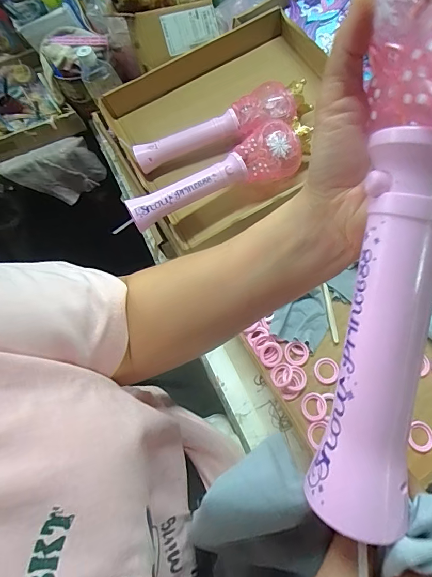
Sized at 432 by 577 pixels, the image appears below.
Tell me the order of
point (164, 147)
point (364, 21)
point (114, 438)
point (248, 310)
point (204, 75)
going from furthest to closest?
point (204, 75) → point (164, 147) → point (248, 310) → point (114, 438) → point (364, 21)

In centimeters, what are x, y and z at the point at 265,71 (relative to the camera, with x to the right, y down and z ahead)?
(10.3, -45.7, 69.6)

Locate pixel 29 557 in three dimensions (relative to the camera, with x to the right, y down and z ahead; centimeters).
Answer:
(-7.4, 10.6, 18.3)

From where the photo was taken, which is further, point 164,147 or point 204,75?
point 204,75

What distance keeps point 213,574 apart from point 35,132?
0.867m

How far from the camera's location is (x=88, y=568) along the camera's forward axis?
19.7 centimetres

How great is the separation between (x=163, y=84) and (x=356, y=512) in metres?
0.725

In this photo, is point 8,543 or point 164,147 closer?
point 8,543

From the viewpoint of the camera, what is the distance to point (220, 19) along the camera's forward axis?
0.819 m

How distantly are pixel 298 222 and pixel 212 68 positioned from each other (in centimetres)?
62.5

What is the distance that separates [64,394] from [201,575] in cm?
16.5

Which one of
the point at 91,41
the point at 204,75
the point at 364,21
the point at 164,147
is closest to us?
the point at 364,21

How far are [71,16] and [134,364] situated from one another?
0.851 m

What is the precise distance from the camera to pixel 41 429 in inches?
8.08

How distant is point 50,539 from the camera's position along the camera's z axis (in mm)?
191

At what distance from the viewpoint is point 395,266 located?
0.158 metres

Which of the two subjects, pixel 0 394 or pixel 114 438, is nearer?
pixel 0 394

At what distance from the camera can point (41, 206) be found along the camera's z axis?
94.7 centimetres

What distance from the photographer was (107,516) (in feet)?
0.686

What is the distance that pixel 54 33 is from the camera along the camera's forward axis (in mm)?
796

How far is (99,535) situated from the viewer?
20.4 centimetres

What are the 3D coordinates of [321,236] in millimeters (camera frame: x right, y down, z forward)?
(62, -32, 203)

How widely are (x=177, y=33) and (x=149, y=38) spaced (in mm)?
60
